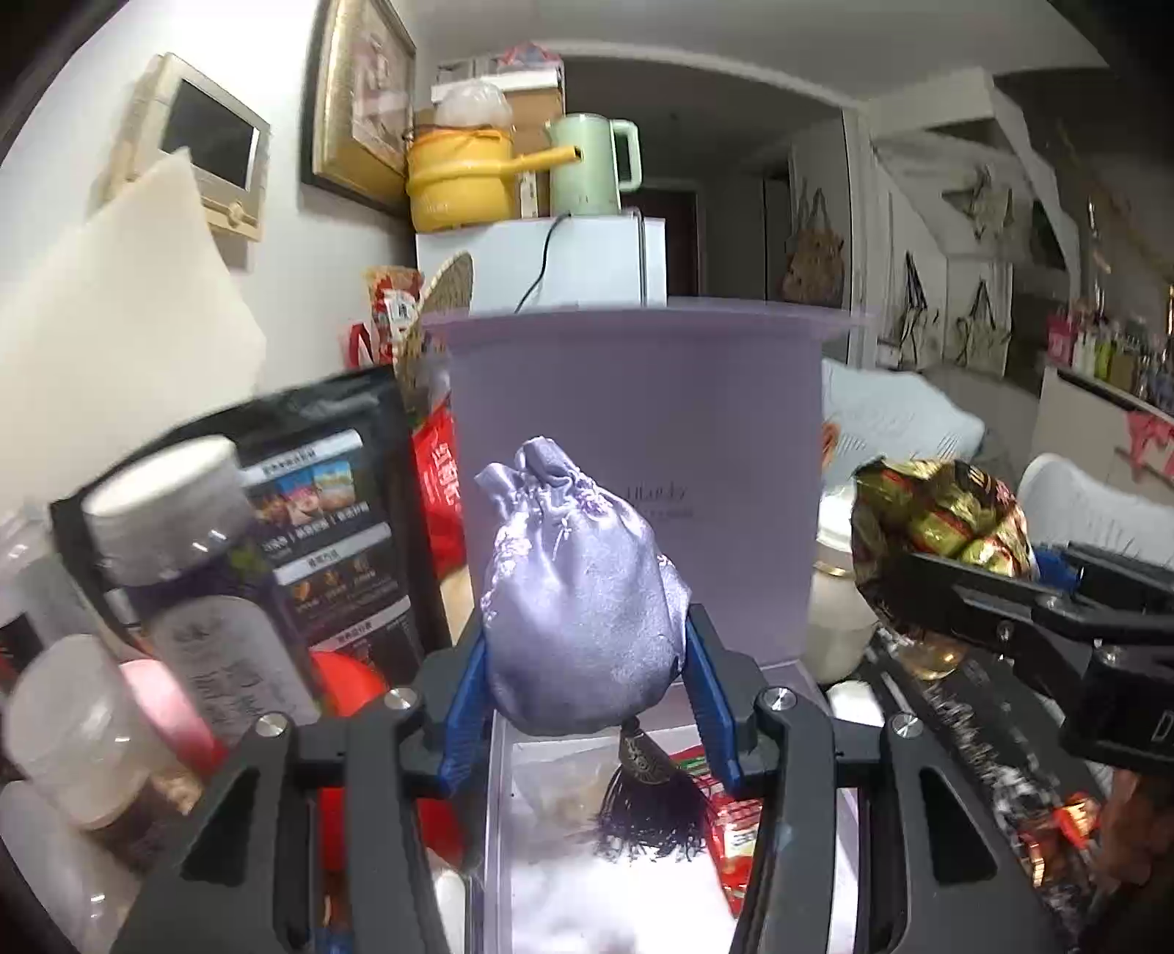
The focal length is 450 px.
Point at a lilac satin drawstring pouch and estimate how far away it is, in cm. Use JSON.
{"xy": [585, 607], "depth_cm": 9.4}
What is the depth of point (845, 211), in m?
1.436
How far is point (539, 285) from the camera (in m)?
0.810
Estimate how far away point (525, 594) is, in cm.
9.4
